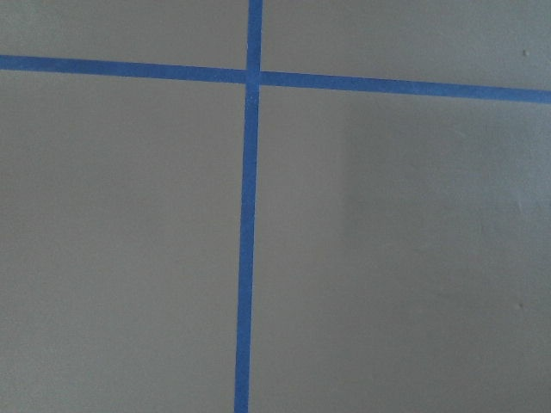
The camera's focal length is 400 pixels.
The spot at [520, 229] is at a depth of 0.31 meters.
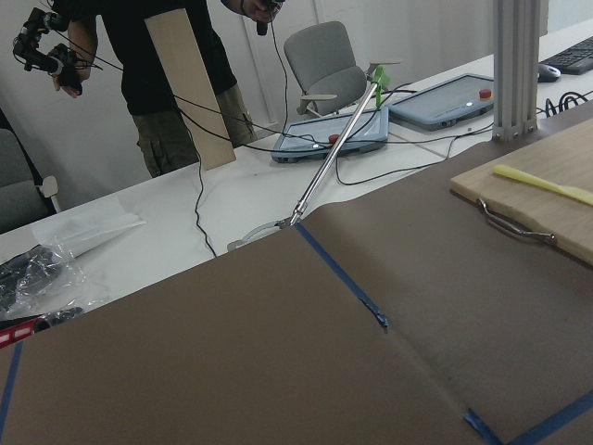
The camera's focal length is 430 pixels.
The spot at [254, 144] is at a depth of 1.26 meters.
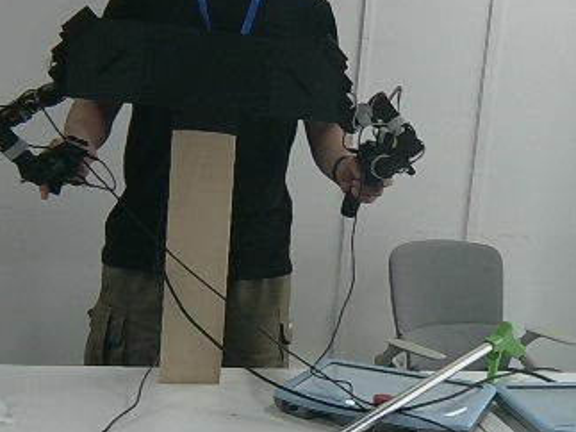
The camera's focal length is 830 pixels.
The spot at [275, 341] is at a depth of 1.74 meters.
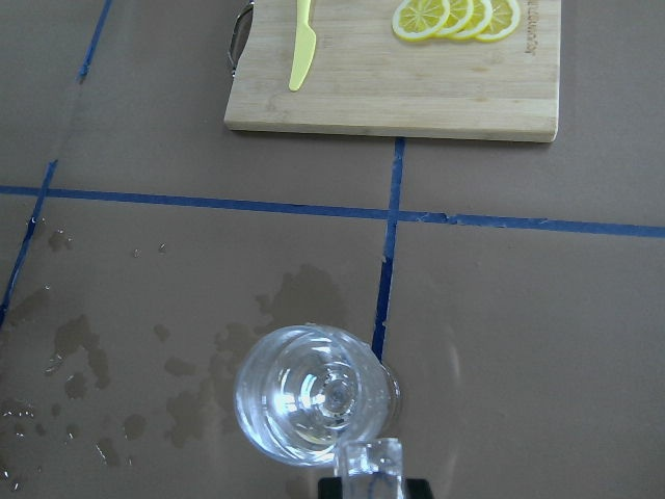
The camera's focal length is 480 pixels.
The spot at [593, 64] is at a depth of 0.46 meters.
